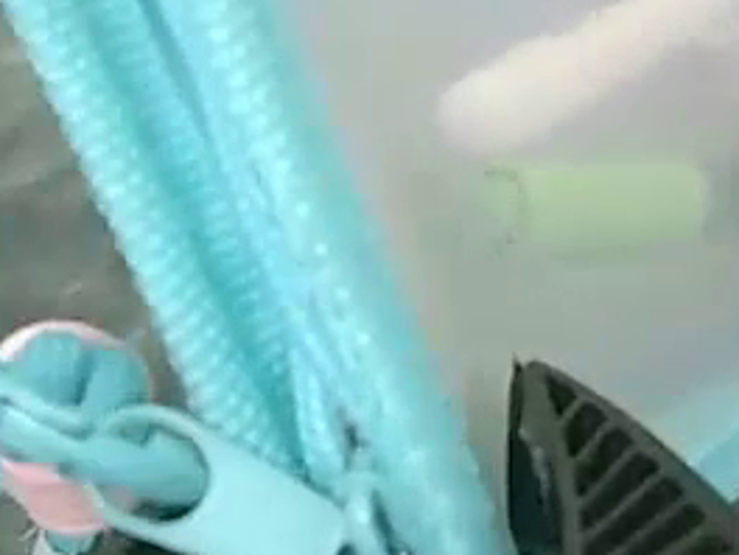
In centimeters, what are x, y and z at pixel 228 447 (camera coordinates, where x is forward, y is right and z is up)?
(10.6, -1.1, -1.4)

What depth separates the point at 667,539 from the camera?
10.6cm

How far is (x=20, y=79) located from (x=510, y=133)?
0.278 ft

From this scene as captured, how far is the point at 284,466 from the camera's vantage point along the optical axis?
0.372 feet

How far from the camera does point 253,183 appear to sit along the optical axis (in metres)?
0.113

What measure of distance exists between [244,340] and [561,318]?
102 millimetres

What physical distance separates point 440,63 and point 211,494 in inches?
4.93

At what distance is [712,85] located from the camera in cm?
22.5

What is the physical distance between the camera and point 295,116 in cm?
11.3

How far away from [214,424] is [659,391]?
115 millimetres

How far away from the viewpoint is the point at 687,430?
20.9cm

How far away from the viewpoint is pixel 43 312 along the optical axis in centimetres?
22.2

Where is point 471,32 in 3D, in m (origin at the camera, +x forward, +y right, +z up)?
(0.218, 0.018, 0.043)

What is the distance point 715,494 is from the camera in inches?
4.30

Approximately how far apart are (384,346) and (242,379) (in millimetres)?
13

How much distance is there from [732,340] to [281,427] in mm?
125

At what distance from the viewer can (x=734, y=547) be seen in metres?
0.102

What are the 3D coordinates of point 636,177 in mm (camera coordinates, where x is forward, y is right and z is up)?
(220, 47, 18)
